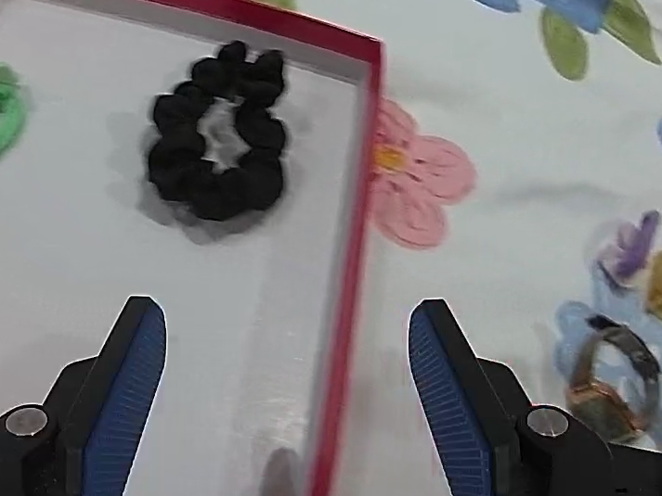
> Reading across the image the way English is read, which one comes later, the wristwatch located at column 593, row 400 or the black scrunchie?
The wristwatch.
> If the wristwatch were packed so it is in the same image column as the black scrunchie, would that mean pushing it left?
Yes.
> Counting pixel rows from the top of the image, which of the black scrunchie or the wristwatch has the higher row index?
The wristwatch.
